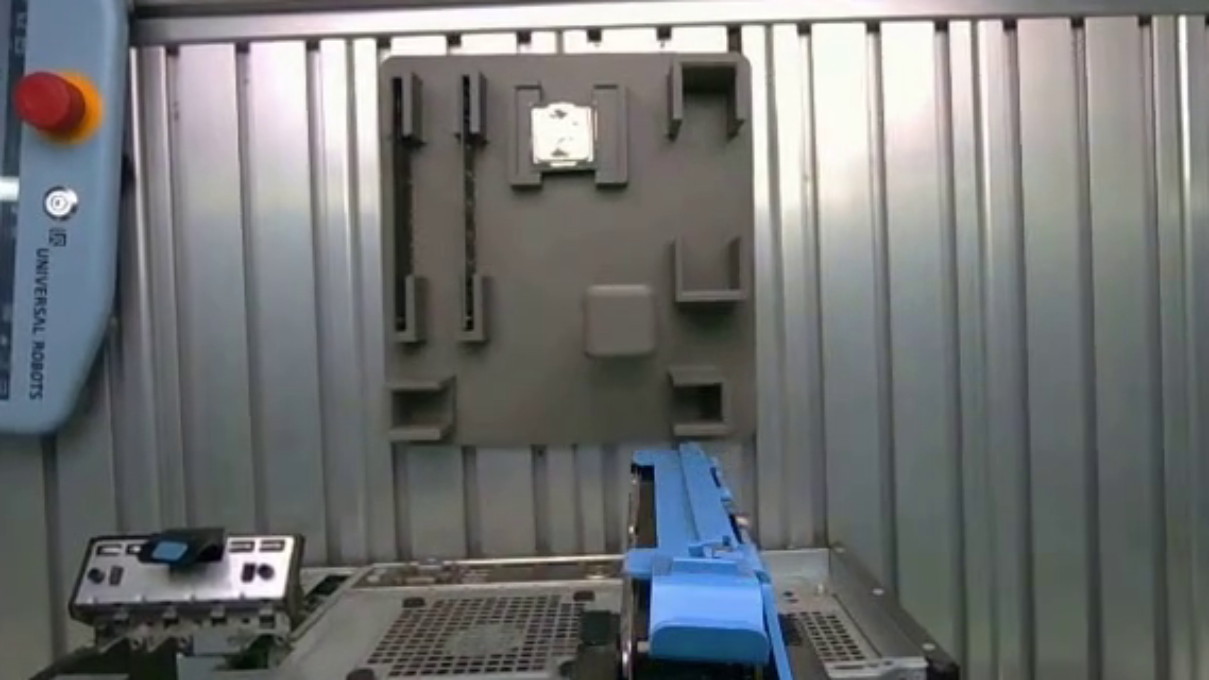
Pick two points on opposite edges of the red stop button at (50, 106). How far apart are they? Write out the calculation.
Actual size: about 3.0 cm
Opposite edges: (50, 73), (50, 132)
Size in pixels = 132 - 73 = 59 px
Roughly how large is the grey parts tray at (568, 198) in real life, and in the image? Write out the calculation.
Actual size: about 21.6 cm
Opposite edges: (565, 57), (572, 444)
Size in pixels = sqrt((572 - 565)^2 + (444 - 57)^2) = 387 px
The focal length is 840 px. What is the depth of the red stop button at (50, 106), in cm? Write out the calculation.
Distance from the camera = focal length * actual size / size in pixels = 840 * 3.0 / 59 = 42.7 cm
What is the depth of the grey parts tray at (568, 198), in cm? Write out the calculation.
Distance from the camera = focal length * actual size / size in pixels = 840 * 21.6 / 387 = 46.9 cm
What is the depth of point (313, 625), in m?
0.376
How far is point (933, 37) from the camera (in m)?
0.482
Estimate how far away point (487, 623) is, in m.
0.377
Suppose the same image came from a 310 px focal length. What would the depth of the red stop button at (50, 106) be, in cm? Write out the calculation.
Distance from the camera = focal length * actual size / size in pixels = 310 * 3.0 / 59 = 15.8 cm
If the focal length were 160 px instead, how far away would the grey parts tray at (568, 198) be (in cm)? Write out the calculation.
Distance from the camera = focal length * actual size / size in pixels = 160 * 21.6 / 387 = 8.9 cm
